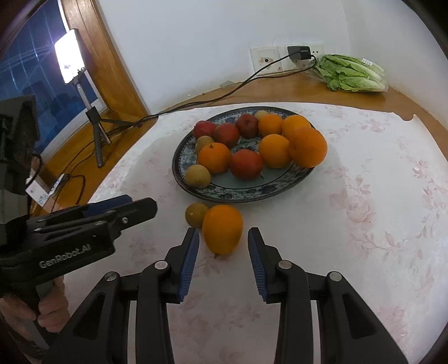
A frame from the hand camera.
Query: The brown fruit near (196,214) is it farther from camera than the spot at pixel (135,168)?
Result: No.
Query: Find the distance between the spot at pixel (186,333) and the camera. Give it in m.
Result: I'd estimate 0.094 m.
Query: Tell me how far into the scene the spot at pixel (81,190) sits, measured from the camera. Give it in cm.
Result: It's roughly 29.9 cm from the lens.
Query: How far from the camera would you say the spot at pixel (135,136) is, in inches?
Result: Estimated at 14.8 in.
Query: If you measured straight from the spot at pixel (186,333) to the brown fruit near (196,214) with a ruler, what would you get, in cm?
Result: It comes to 9.9 cm.
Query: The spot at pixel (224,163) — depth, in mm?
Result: The spot at pixel (224,163) sits about 172 mm away.
